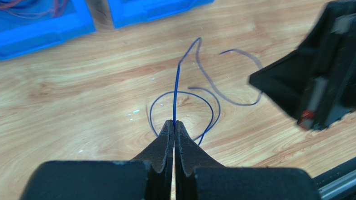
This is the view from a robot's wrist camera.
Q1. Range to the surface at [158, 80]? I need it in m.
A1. Roughly 0.293m.

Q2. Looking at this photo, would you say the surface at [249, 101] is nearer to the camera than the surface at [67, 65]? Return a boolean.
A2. False

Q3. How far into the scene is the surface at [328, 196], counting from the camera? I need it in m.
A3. Roughly 0.359m.

